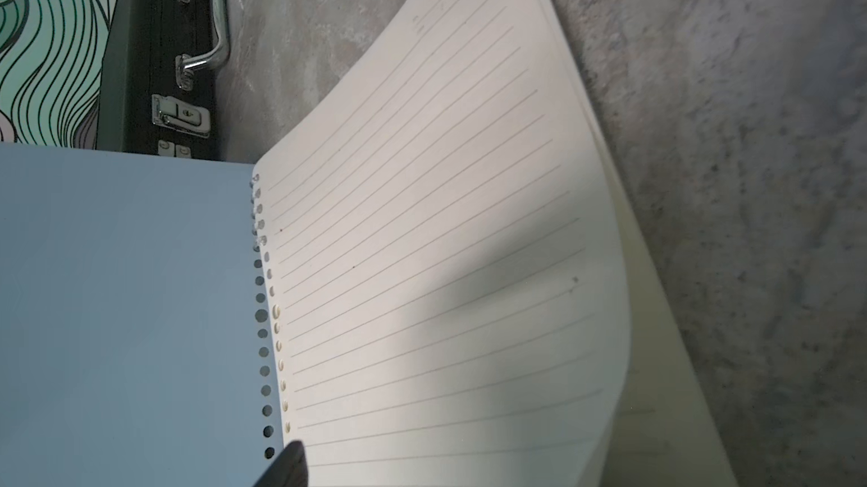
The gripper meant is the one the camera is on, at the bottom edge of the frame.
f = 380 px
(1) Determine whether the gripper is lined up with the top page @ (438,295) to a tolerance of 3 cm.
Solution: yes
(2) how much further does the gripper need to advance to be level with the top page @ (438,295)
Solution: Around 4.7 cm to go.
